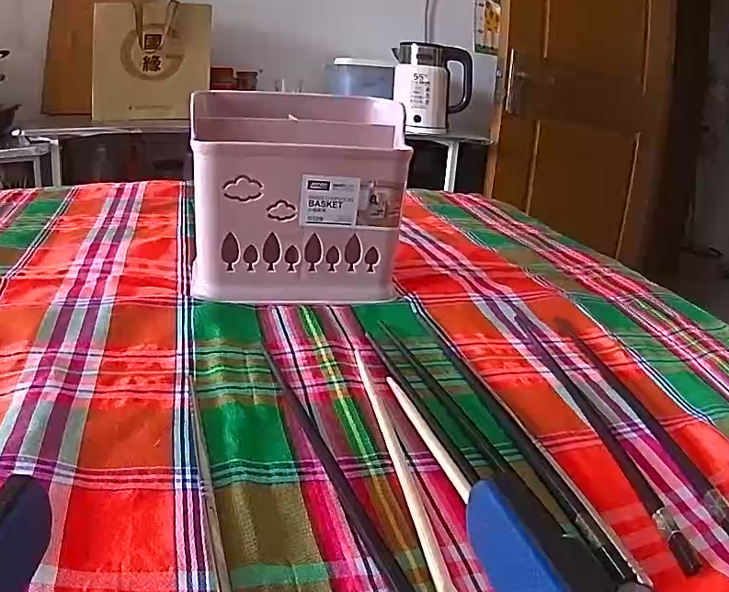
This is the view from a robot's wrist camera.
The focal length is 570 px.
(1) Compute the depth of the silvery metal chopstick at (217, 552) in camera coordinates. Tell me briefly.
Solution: About 0.18 m from the camera.
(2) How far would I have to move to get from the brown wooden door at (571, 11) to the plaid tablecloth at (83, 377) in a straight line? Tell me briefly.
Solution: Estimated: 1.67 m.
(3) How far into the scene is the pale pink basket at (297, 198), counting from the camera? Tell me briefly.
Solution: I'd estimate 0.36 m.
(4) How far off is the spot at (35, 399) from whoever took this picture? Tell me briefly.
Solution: Close to 0.24 m.
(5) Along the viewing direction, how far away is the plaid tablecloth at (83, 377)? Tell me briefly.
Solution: Maybe 0.26 m.
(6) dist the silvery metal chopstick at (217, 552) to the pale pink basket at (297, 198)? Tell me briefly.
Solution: About 0.24 m.
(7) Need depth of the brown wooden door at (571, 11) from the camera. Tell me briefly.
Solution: The camera is 1.45 m from the brown wooden door at (571, 11).
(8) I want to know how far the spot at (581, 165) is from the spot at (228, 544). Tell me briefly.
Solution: Approximately 1.74 m.
